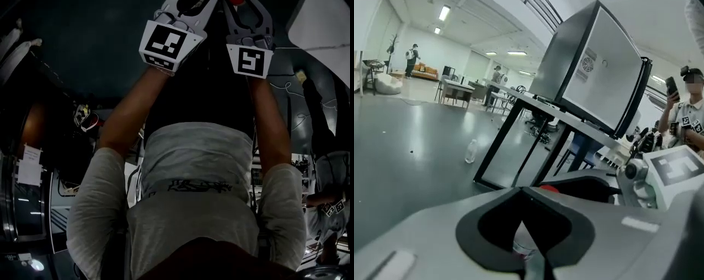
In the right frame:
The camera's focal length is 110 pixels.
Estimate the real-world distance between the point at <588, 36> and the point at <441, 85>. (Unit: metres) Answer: 3.62
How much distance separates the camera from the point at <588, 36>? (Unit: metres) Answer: 0.29
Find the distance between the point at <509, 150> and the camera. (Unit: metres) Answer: 1.66
